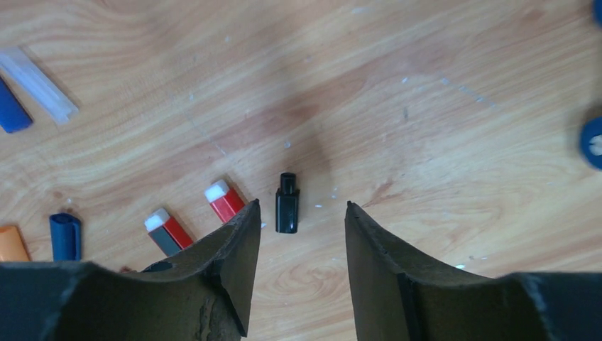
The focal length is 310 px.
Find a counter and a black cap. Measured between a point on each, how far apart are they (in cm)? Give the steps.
Counter: at (441, 99), depth ≈ 15.6 cm
Black cap: at (287, 207), depth ≈ 17.0 cm
Offset across the image ≈ 9.8 cm
Depth offset = 17.0 - 15.6 = 1.4 cm
Distance = √(offset across the image² + depth offset²) = √(9.8² + 1.4²) = 9.9 cm
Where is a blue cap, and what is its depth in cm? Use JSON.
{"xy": [65, 234], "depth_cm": 18.5}
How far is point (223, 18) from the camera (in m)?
0.148
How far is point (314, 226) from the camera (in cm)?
18.4
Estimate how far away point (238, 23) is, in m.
0.149
